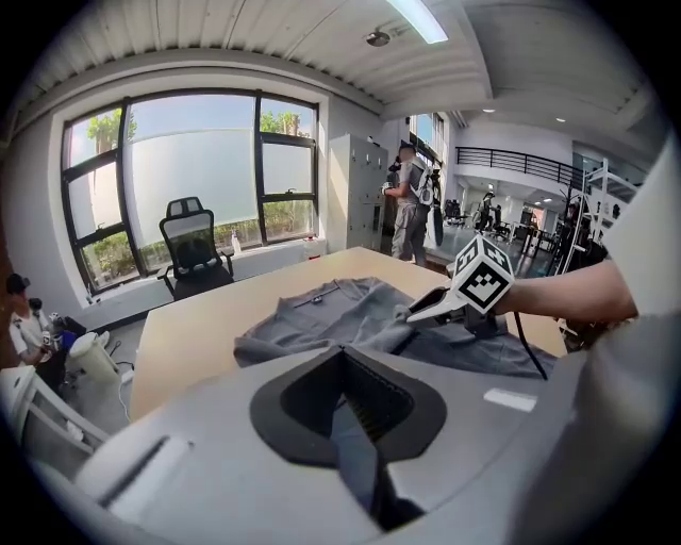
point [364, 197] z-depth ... 7.0ft.
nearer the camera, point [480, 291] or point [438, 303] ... Point [480, 291].
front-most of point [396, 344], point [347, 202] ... Point [396, 344].
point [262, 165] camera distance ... 5.8ft.
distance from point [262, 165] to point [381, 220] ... 6.5ft.
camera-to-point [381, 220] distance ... 8.5ft.
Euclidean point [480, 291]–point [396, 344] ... 0.6ft.
